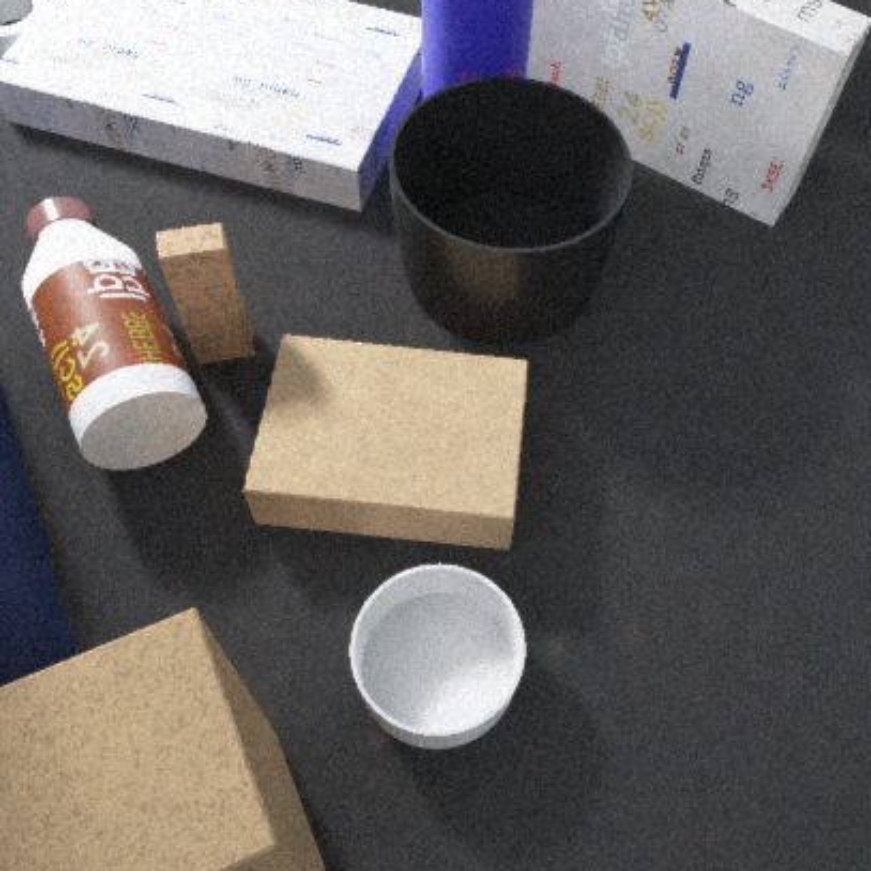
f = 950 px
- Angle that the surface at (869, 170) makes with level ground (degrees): 0 degrees
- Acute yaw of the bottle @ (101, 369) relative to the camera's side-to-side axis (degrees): 64 degrees
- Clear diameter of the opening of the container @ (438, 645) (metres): 0.062 m
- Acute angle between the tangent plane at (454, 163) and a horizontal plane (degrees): 85 degrees
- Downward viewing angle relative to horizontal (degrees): 60 degrees
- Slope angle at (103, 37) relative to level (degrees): 0 degrees
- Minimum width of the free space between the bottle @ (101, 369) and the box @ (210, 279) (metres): 0.006 m
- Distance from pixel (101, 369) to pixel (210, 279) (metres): 0.057 m
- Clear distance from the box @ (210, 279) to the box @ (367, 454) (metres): 0.020 m
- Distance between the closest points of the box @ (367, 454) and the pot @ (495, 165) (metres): 0.025 m
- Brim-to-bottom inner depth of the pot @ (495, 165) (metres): 0.070 m
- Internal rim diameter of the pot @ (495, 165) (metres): 0.104 m
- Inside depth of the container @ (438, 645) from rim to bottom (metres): 0.025 m
